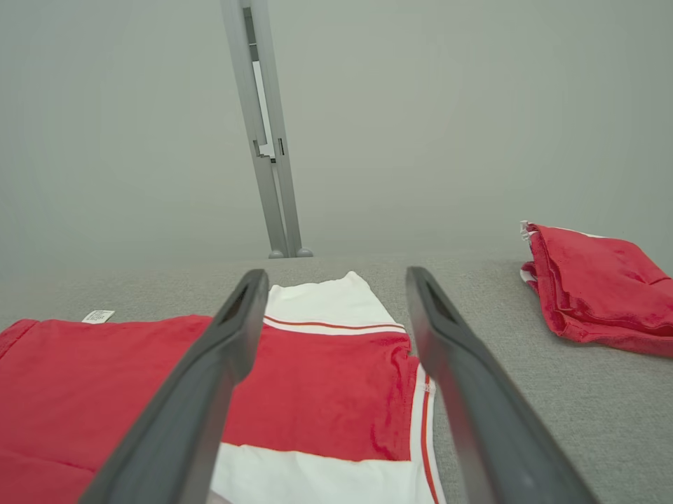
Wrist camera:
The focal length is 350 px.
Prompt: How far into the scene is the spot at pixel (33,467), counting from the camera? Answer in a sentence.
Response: The range from the camera to the spot at pixel (33,467) is 23.7 centimetres.

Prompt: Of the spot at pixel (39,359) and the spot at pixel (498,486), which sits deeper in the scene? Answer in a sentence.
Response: Out of the spot at pixel (39,359) and the spot at pixel (498,486), the one further from the camera is the spot at pixel (39,359).

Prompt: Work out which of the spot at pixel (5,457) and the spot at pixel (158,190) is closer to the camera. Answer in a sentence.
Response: When the spot at pixel (5,457) and the spot at pixel (158,190) are compared by distance to the camera, the closer is the spot at pixel (5,457).

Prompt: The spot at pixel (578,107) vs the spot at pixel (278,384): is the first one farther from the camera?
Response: Yes

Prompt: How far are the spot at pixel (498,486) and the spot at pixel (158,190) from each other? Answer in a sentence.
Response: The Euclidean distance from the spot at pixel (498,486) to the spot at pixel (158,190) measures 89.9 centimetres.

